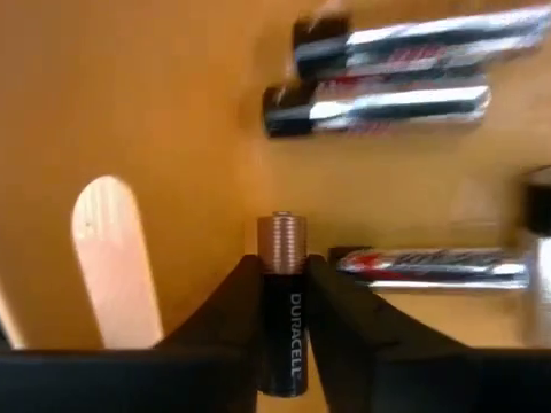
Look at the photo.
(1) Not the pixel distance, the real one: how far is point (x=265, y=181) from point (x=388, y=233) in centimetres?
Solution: Around 3.9 centimeters.
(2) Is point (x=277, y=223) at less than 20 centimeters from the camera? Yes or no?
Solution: Yes.
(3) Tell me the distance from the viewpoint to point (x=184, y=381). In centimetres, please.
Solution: Around 3.4 centimeters.
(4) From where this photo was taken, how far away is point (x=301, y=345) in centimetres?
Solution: Around 9.1 centimeters.
